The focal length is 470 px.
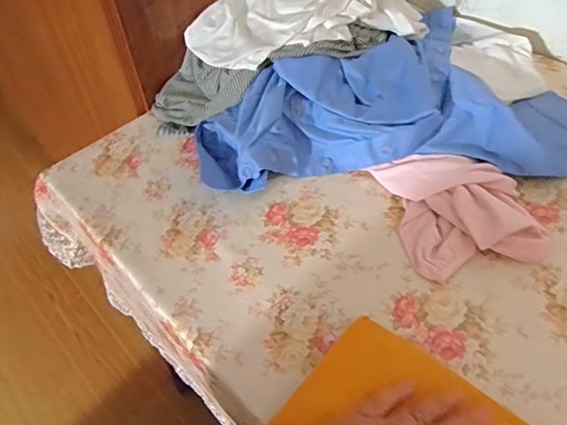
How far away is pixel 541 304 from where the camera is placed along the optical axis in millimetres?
481

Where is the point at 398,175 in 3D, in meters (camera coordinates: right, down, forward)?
(0.140, -0.047, 0.583)

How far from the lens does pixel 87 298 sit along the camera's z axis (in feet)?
4.493

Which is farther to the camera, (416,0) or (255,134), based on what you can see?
(416,0)

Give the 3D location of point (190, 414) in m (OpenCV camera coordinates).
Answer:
(-0.248, 0.529, 1.234)

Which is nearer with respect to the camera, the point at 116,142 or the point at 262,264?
the point at 262,264

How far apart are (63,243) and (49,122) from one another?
3.521 ft

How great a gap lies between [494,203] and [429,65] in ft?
0.786

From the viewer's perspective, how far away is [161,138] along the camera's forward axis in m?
0.683

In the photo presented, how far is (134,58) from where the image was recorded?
0.682 meters

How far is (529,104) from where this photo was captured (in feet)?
2.166

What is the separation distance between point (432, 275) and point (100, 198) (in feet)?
1.382

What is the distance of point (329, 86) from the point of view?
0.648 meters

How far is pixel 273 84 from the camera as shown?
2.136ft

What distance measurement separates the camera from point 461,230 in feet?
1.728

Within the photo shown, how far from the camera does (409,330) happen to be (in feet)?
1.548

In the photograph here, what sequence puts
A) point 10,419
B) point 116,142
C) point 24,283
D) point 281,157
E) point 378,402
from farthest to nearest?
point 24,283 > point 10,419 > point 116,142 > point 281,157 > point 378,402

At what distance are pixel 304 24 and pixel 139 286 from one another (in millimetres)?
433

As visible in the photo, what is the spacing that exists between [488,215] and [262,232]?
0.248m

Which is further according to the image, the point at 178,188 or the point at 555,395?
the point at 178,188

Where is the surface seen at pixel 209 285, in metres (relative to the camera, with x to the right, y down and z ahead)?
(-0.083, 0.080, 0.519)

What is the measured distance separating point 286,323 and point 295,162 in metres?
0.213

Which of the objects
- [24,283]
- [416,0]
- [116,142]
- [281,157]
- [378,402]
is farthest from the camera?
[24,283]
